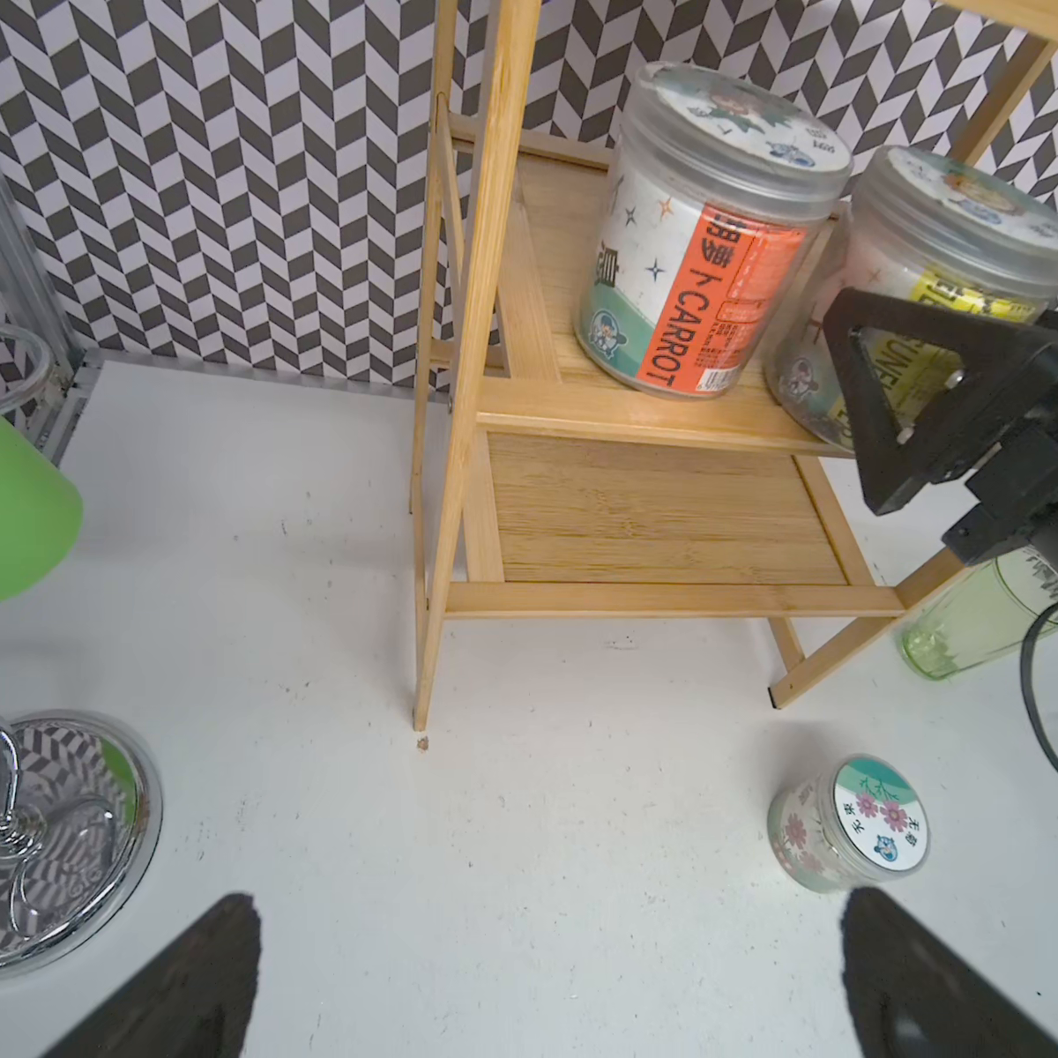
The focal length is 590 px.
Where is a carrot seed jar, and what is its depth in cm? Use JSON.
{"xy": [732, 170], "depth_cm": 19.1}
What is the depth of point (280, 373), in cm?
64.0
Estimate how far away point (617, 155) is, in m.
0.221
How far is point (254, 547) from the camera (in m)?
0.516
